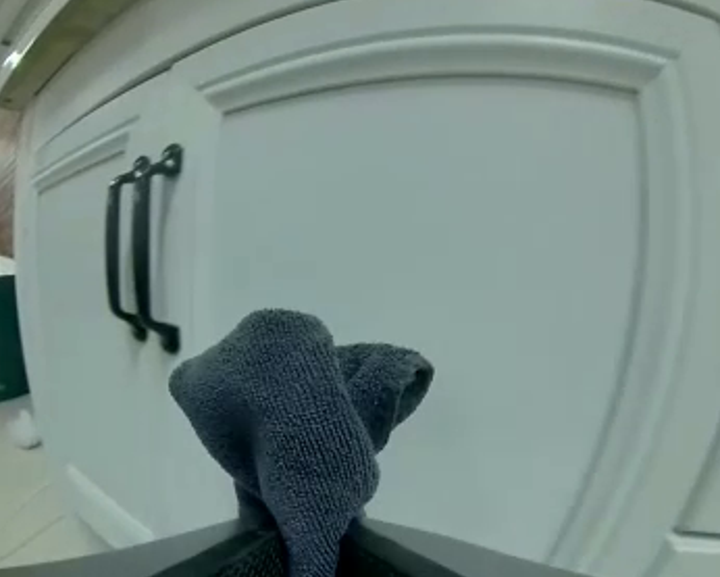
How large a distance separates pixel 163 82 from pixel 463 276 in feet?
0.76

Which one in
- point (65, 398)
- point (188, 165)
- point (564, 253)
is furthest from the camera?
point (65, 398)

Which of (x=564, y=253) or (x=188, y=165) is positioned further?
(x=188, y=165)

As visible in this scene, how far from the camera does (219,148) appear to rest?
0.552ft

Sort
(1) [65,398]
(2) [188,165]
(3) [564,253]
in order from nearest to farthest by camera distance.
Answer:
(3) [564,253] < (2) [188,165] < (1) [65,398]

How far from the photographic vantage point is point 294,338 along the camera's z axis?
0.07 metres

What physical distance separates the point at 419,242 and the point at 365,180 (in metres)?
0.04

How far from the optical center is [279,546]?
0.07m

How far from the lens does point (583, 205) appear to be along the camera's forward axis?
120mm

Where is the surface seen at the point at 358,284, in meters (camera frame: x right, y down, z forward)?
(0.000, -0.002, 0.149)

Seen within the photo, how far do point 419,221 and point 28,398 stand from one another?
1.69 metres

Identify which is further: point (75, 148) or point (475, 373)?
point (75, 148)

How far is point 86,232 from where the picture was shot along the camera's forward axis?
0.750 ft

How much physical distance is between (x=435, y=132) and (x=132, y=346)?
25.8 cm

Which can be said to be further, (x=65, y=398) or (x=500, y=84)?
(x=65, y=398)

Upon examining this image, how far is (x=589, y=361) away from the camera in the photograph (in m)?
0.12

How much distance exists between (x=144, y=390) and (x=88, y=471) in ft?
0.74

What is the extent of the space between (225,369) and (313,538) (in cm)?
5.2

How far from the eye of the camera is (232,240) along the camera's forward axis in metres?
0.17

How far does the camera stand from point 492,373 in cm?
13.3

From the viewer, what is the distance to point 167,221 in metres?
0.18

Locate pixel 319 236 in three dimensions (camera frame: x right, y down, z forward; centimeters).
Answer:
(-1.9, -2.6, 15.4)

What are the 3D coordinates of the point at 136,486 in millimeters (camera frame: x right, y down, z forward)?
(-224, 193, 226)
